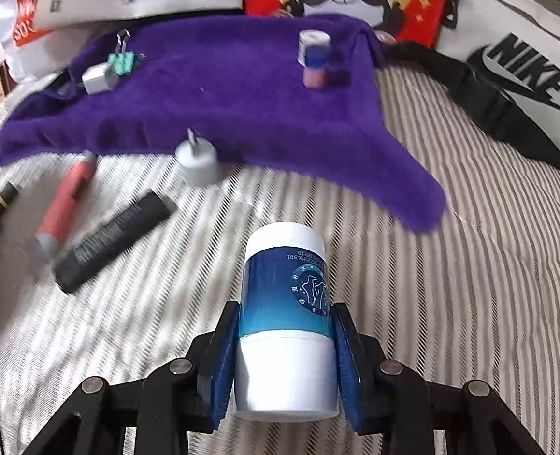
- Depth estimate for the spot at (407, 283), please. [centimetres] Return JSON.
- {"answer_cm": 14.2}
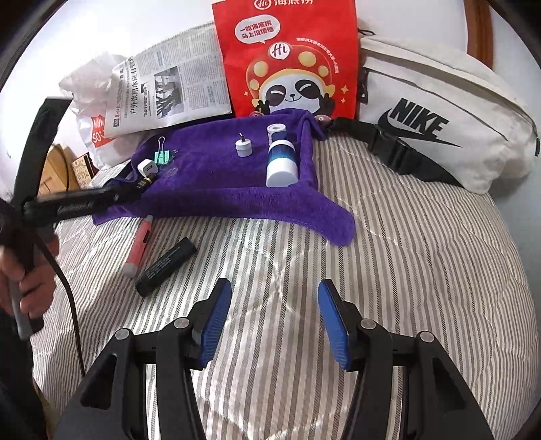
- Depth estimate for the spot at (405, 177), please. [centimetres] Return JSON.
- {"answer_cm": 24.7}
